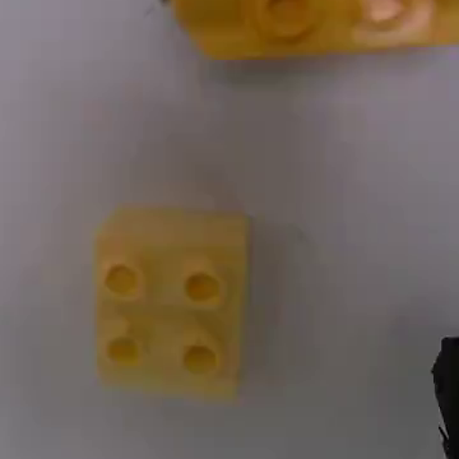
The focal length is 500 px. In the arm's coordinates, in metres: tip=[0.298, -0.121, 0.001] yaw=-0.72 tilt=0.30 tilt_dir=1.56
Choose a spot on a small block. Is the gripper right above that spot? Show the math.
Small block: pixel (161, 316)
Where the gripper would land: (205, 343)
Gap right in the picture ≈ -0.010 m
Gap up in the picture ≈ 0.005 m
Picture right, in the arm's axes = (cos(yaw), sin(yaw)) = (cos(-0.72), sin(-0.72)) = (0.752, -0.659)
Picture up, in the arm's axes = (-sin(yaw), cos(yaw)) = (0.659, 0.752)
Move = gap right × picture right + gap up × picture up = -0.010 × (0.752, -0.659) + 0.005 × (0.659, 0.752) = (-0.004, 0.010) m
New position = tip + move = (0.298, -0.121) + (-0.004, 0.010) = (0.294, -0.111) m
Length of the move = √((-0.004)² + 0.010²) = 0.011 m
Lined up (within 0.02 m)? 0.011 < 0.02, so yes
